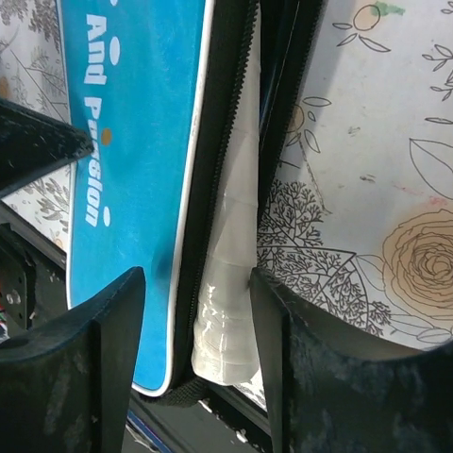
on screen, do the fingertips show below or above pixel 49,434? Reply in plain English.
The fingertips appear above pixel 49,434 in the image.
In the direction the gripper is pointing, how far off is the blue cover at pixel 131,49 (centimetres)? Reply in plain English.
The axial distance from the jaws to the blue cover at pixel 131,49 is 7.3 cm.
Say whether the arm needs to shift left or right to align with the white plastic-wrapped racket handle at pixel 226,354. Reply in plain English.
To grasp the white plastic-wrapped racket handle at pixel 226,354, the jaws have to slide right.
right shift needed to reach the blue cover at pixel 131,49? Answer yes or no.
No.
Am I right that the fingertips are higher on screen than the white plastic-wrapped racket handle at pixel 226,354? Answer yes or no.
Yes.
